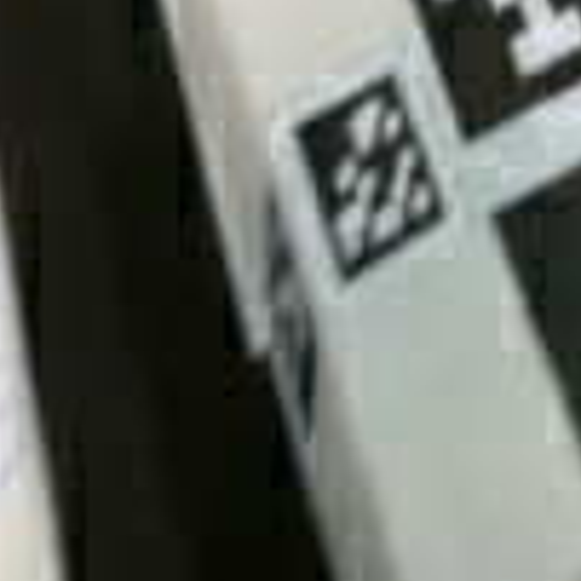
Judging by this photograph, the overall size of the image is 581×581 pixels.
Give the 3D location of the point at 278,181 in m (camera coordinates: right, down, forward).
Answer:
(-0.002, -0.010, 0.147)

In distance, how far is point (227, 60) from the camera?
6.26 inches

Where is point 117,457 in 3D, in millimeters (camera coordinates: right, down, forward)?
(-30, 16, 164)

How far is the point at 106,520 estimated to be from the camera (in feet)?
0.523

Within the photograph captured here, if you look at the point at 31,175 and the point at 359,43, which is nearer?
the point at 359,43

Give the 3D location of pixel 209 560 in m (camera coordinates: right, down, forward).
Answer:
(-0.014, 0.026, 0.157)

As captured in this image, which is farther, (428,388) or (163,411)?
(163,411)

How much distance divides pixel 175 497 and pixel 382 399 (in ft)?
0.147

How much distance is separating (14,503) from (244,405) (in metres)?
0.049

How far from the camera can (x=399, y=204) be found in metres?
0.145

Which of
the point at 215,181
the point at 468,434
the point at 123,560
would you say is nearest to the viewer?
the point at 468,434

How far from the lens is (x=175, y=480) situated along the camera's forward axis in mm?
162

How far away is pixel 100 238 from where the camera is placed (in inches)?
7.08

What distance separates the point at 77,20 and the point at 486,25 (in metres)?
0.087

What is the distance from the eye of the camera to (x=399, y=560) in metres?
0.124

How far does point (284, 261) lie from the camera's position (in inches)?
5.93

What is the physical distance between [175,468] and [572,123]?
94 mm

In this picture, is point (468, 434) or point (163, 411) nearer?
point (468, 434)

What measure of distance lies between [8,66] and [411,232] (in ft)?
0.306

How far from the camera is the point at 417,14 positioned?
0.202 metres

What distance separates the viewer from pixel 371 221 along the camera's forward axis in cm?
14.4

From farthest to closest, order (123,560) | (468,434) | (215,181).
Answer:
(215,181) > (123,560) > (468,434)

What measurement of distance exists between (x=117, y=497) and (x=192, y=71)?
50 millimetres
